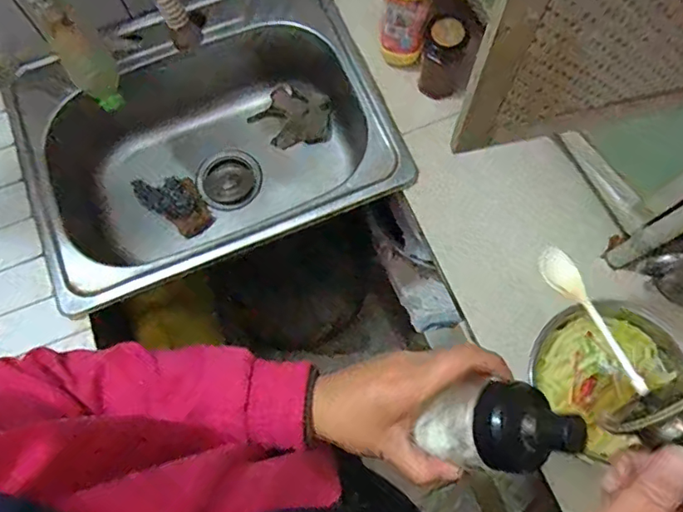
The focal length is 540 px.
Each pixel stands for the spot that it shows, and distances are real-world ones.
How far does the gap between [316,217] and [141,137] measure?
36.7 centimetres

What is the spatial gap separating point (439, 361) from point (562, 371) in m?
0.317

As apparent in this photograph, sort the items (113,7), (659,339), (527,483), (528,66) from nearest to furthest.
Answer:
1. (528,66)
2. (527,483)
3. (659,339)
4. (113,7)

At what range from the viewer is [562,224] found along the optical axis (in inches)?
28.53

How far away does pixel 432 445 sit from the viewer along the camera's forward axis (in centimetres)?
39.1

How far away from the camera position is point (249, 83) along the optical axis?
2.938 feet

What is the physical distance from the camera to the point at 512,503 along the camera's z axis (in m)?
0.352

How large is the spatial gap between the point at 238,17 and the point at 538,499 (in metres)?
0.777

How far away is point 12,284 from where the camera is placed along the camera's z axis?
71.8 cm

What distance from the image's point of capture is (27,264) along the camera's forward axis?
2.373 feet

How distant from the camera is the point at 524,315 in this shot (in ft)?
2.357

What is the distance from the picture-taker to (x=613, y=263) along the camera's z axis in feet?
2.302

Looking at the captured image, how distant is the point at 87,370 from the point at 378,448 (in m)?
0.217

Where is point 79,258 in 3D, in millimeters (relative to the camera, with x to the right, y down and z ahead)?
(-350, 4, 729)

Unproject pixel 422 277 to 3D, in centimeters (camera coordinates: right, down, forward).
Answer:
(16.1, 4.2, 107.2)

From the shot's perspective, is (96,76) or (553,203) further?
(96,76)

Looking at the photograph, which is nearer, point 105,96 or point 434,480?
point 434,480

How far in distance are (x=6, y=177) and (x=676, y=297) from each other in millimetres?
905

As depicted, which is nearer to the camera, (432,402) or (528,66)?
(528,66)

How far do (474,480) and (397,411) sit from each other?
6.8cm

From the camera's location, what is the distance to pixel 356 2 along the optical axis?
85.9 cm

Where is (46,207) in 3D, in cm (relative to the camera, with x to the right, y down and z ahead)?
(-40.3, -6.6, 74.5)

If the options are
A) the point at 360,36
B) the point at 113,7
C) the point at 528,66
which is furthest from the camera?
the point at 360,36
